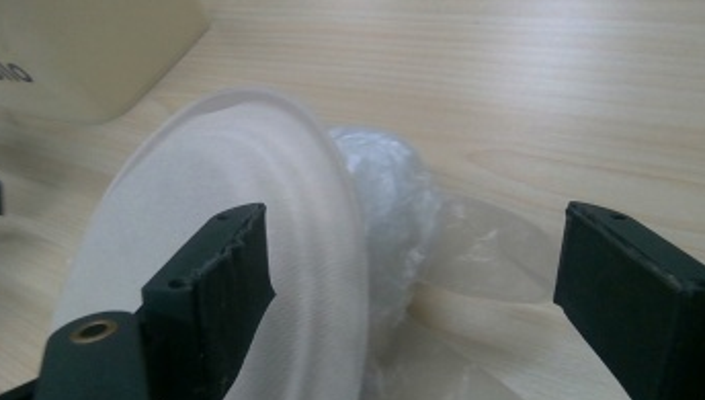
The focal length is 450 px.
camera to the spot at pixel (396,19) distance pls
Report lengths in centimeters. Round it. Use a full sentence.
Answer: The distance between the lens and the spot at pixel (396,19) is 32 centimeters.
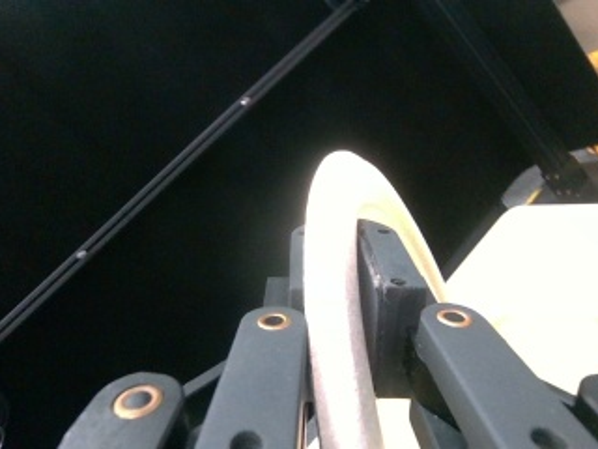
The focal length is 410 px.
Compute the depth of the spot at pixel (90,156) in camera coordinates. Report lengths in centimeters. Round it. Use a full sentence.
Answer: Looking through the camera, the spot at pixel (90,156) is about 110 centimeters away.
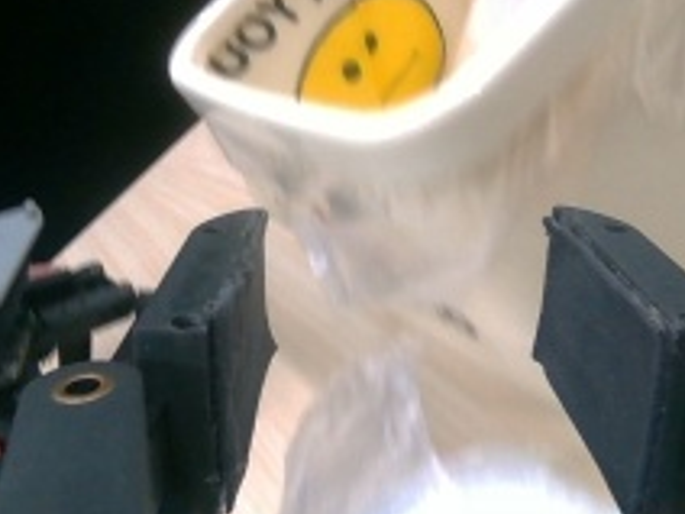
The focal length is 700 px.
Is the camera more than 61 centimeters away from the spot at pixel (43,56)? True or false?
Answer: True.
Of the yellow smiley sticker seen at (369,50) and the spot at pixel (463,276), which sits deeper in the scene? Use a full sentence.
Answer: Between the yellow smiley sticker seen at (369,50) and the spot at pixel (463,276), the one lying at greater depth is the yellow smiley sticker seen at (369,50).
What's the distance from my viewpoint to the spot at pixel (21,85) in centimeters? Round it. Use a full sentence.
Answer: The camera is separated from the spot at pixel (21,85) by 117 centimeters.
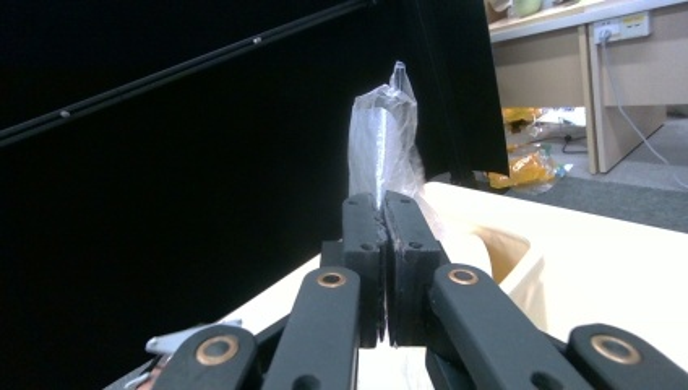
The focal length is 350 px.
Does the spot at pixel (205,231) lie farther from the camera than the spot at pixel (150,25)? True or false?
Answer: True.
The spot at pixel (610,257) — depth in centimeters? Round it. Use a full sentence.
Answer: The spot at pixel (610,257) has a depth from the camera of 42 centimeters.
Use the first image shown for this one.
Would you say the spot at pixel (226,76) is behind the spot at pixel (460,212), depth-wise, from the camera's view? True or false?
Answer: True.
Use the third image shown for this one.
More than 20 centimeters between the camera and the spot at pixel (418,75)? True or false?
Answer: True.
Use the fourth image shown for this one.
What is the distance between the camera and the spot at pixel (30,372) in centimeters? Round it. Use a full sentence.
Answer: The range from the camera to the spot at pixel (30,372) is 111 centimeters.
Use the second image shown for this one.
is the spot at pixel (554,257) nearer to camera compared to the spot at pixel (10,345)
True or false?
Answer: True.
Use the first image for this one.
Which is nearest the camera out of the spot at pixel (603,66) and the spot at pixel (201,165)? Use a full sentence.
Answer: Checking the spot at pixel (603,66) against the spot at pixel (201,165), the one with less depth is the spot at pixel (201,165).
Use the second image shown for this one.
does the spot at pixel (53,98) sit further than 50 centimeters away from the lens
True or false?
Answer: True.
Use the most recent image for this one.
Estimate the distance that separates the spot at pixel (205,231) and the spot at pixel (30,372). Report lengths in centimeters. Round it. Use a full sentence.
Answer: The spot at pixel (205,231) and the spot at pixel (30,372) sit about 67 centimeters from each other.
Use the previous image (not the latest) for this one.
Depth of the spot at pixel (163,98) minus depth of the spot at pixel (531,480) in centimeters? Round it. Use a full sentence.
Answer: Relative to the camera, the spot at pixel (163,98) is deeper than the spot at pixel (531,480) by 107 centimeters.
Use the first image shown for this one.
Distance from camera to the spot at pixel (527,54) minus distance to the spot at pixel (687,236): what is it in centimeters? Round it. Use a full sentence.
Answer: The depth of the spot at pixel (527,54) minus the depth of the spot at pixel (687,236) comes out to 9 centimeters.
